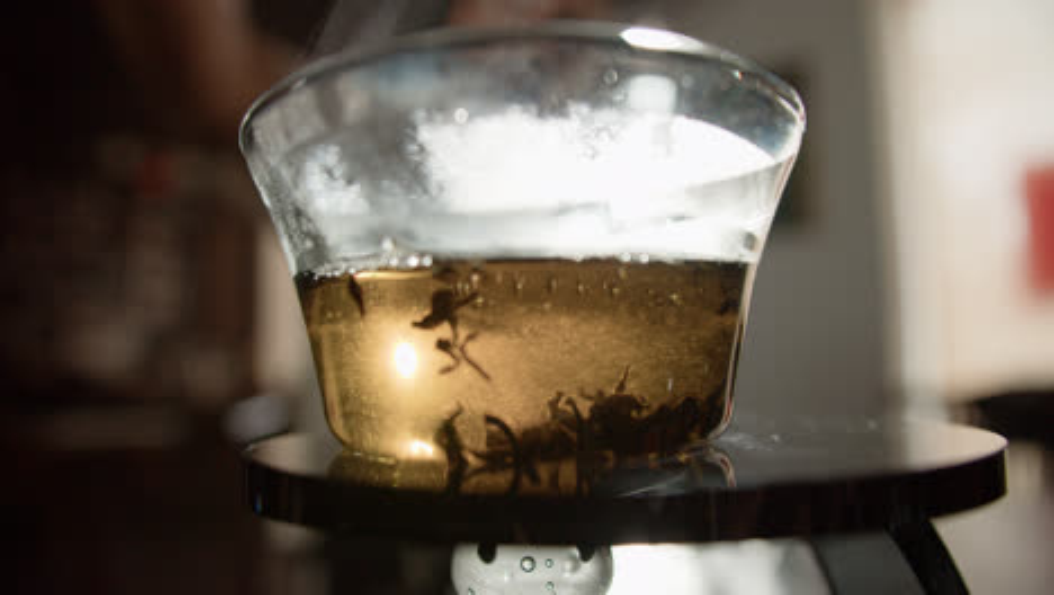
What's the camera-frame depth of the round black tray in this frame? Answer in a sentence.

Seen from the camera, the round black tray lies at a depth of 14.2 cm.

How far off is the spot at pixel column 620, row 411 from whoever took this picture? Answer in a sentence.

Looking through the camera, the spot at pixel column 620, row 411 is about 16.9 cm away.

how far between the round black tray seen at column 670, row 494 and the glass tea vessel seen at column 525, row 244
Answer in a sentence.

The distance separating the round black tray seen at column 670, row 494 and the glass tea vessel seen at column 525, row 244 is roughly 6.5 cm.

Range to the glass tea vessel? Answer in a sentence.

Relative to the camera, the glass tea vessel sits at a depth of 18.9 cm.

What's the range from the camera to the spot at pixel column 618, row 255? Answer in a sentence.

From where the picture was taken, the spot at pixel column 618, row 255 is about 17.2 cm away.

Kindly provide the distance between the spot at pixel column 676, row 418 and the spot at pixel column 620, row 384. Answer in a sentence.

Going straight from the spot at pixel column 676, row 418 to the spot at pixel column 620, row 384 covers 1.7 cm.

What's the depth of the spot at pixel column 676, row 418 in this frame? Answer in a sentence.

Relative to the camera, the spot at pixel column 676, row 418 sits at a depth of 17.9 cm.

